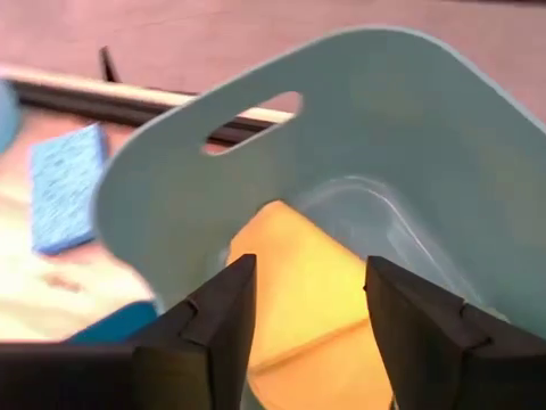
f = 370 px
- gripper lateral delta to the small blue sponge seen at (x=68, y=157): Left 0.19 meters.
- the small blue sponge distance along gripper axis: 0.21 meters.
